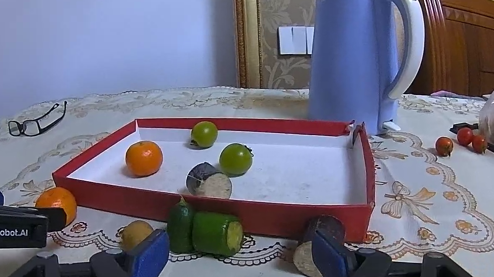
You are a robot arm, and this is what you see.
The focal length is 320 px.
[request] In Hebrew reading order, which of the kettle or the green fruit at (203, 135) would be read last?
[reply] the green fruit
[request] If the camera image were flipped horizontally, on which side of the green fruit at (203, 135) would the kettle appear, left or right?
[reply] left
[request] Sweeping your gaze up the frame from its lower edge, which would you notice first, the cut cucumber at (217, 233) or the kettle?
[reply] the cut cucumber
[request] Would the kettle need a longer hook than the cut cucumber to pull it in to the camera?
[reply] yes
